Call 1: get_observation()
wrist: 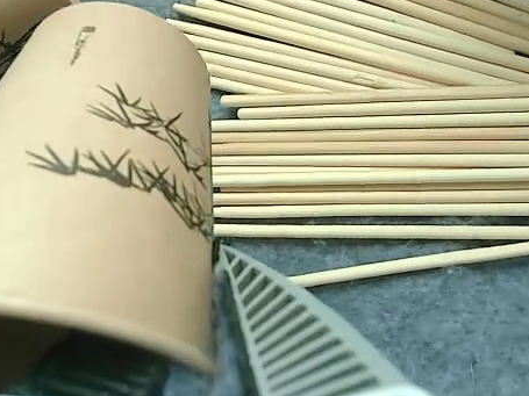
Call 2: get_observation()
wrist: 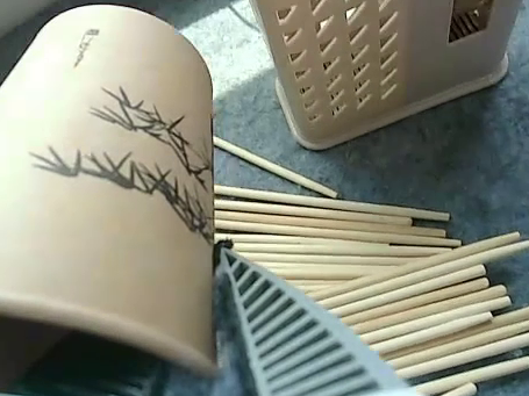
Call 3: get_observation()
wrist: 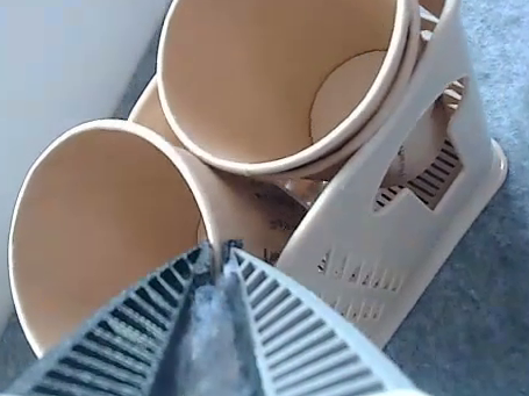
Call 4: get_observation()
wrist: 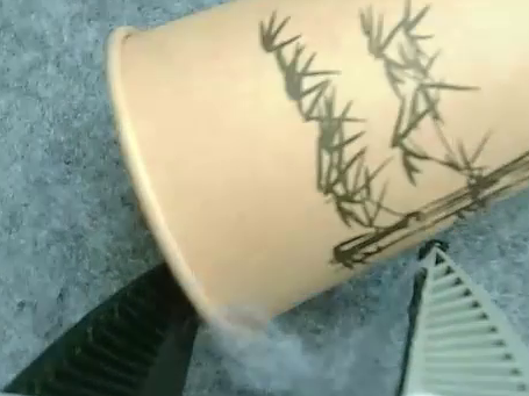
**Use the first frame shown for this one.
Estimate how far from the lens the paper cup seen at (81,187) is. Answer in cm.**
9.5 cm.

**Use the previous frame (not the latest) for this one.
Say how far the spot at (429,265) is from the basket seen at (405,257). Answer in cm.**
3.7 cm.

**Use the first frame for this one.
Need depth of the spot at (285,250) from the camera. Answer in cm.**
24.4 cm.

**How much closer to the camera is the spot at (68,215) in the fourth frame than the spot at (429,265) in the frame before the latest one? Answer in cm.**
9.6 cm.

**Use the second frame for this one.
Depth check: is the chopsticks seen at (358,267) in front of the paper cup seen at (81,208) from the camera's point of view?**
No.

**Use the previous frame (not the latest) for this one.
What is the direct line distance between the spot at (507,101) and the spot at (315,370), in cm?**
22.9 cm.

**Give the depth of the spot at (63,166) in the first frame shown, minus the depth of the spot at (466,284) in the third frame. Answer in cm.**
-16.4 cm.

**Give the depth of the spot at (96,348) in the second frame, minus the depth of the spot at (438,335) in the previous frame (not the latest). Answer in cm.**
-16.7 cm.

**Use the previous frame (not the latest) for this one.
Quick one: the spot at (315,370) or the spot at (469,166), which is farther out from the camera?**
The spot at (469,166).

